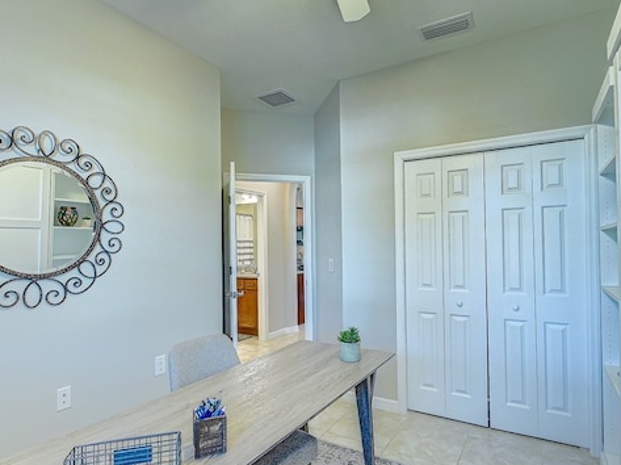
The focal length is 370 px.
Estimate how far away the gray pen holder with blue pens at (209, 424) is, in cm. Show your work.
Edge pixels: (209, 397), (209, 456)
Actual span ≈ 16.1 cm
Apparent span = 456 - 397 = 59 px
Depth = focal length · actual span / apparent span = 370 · 16.1 / 59 = 101.0 cm
